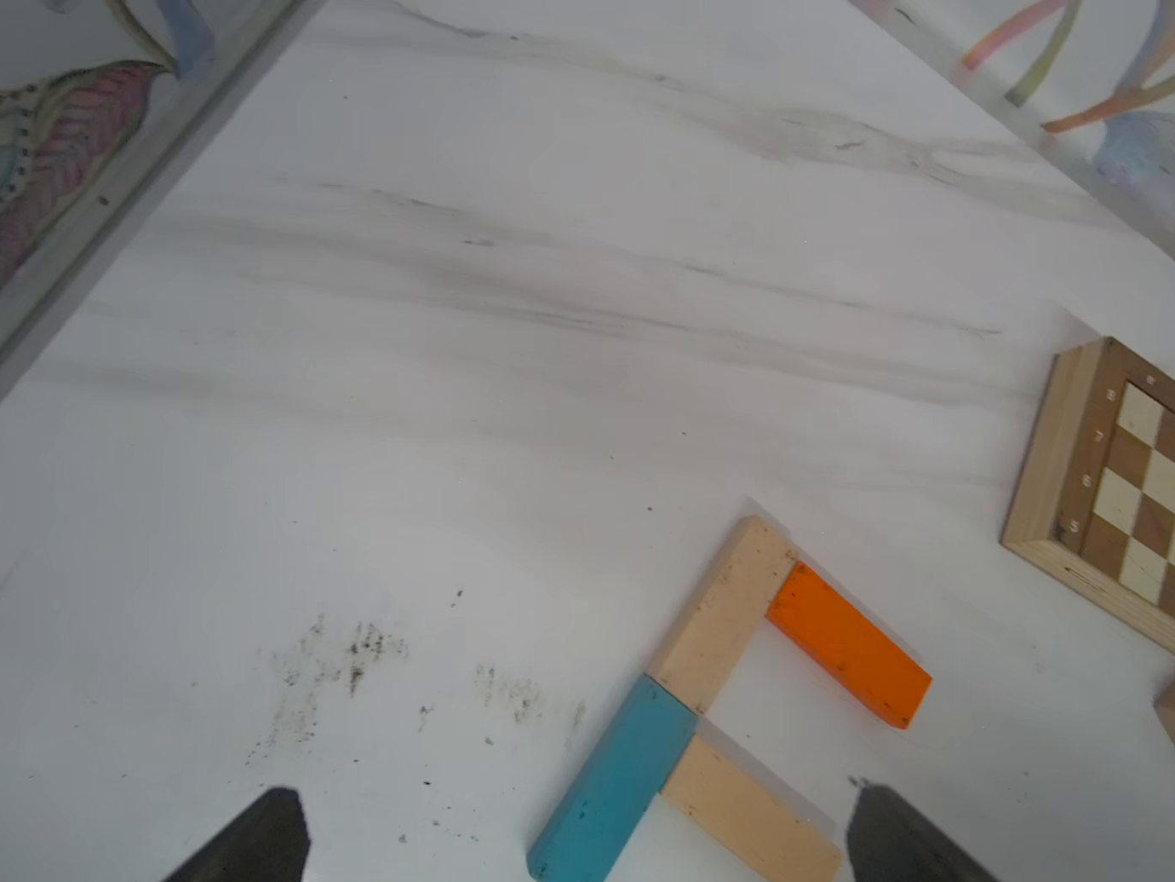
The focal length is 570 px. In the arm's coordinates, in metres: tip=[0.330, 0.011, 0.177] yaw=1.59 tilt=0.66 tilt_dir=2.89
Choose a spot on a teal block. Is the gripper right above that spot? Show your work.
Teal block: at (636, 754)
Going straight down, the gripper lands at: (506, 683)
Gap right in the picture ≈ 0.055 m
Gap up in the picture ≈ -0.028 m
Picture right, in the arm's axes = (cos(yaw), sin(yaw)) = (cos(1.59), sin(1.59)) = (-0.019, 1.000)
Picture up, in the arm's axes = (-sin(yaw), cos(yaw)) = (-1.000, -0.019)
Move = gap right × picture right + gap up × picture up = 0.055 × (-0.019, 1.000) + (-0.028) × (-1.000, -0.019) = (0.027, 0.056) m
Goal = tip + move = (0.330, 0.011) + (0.027, 0.056) = (0.357, 0.067) m
Distance to move = √(0.027² + 0.056²) = 0.062 m
Lined up (within 0.02 m)? 0.062 ≥ 0.02, so no
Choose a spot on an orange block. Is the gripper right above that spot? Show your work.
Orange block: at (818, 619)
Going straight down, the gripper lands at: (506, 683)
Gap right in the picture ≈ 0.148 m
Gap up in the picture ≈ 0.024 m
Picture right, in the arm's axes = (cos(yaw), sin(yaw)) = (cos(1.59), sin(1.59)) = (-0.019, 1.000)
Picture up, in the arm's axes = (-sin(yaw), cos(yaw)) = (-1.000, -0.019)
Move = gap right × picture right + gap up × picture up = 0.148 × (-0.019, 1.000) + 0.024 × (-1.000, -0.019) = (-0.027, 0.148) m
Goal = tip + move = (0.330, 0.011) + (-0.027, 0.148) = (0.303, 0.159) m
Distance to move = √((-0.027)² + 0.148²) = 0.150 m
Lined up (within 0.02 m)? 0.150 ≥ 0.02, so no
